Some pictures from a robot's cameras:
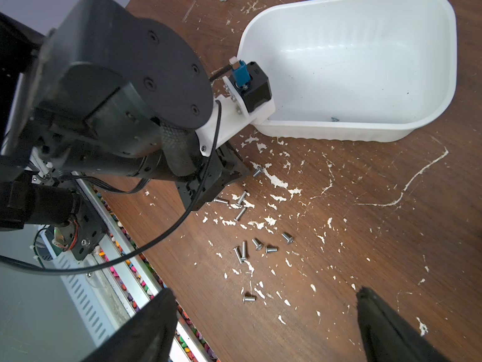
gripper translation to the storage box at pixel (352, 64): 12.5 cm to the right, 9.4 cm up, 28.0 cm forward
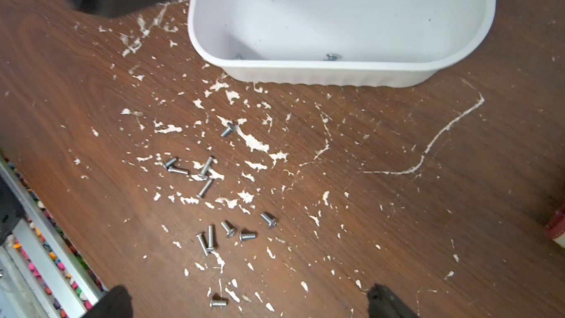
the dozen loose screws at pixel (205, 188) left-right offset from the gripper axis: 4.6 cm to the left
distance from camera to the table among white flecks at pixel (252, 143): 29.5 cm
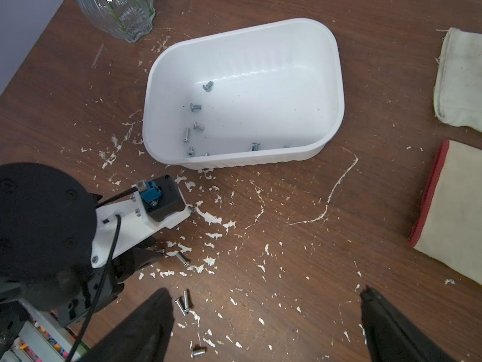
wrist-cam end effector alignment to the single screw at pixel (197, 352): 8.3 cm to the left, 20.1 cm down
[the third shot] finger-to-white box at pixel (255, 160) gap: 17.6 cm
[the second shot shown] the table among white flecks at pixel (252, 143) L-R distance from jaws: 0.4 cm to the right
